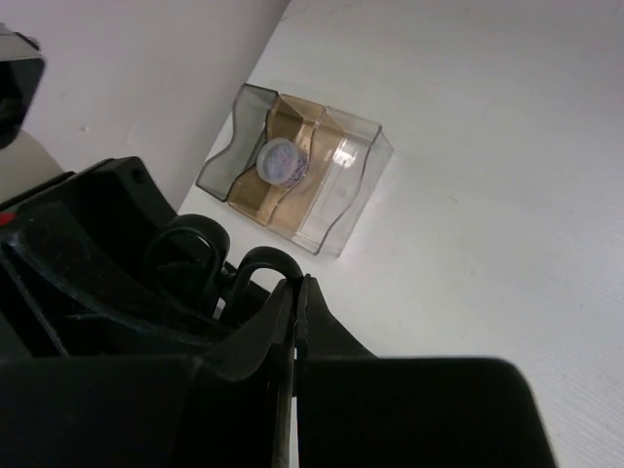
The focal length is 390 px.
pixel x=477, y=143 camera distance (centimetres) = 41.6
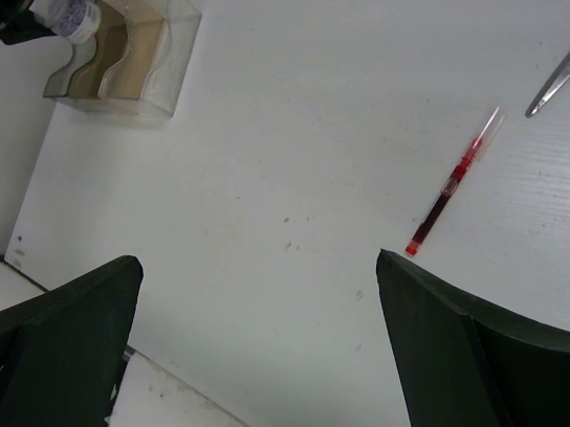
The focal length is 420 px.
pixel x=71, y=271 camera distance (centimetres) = 59.7
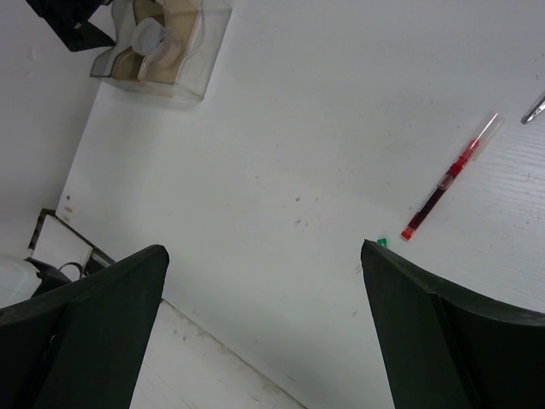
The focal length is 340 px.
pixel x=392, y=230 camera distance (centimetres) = 34.6
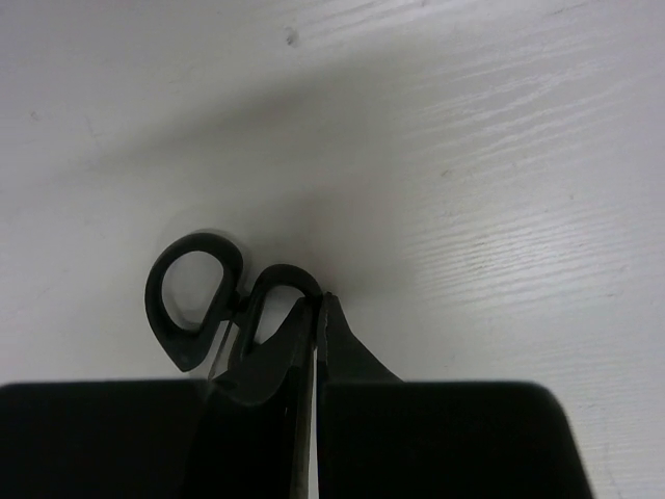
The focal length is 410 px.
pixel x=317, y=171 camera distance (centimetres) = 13.6
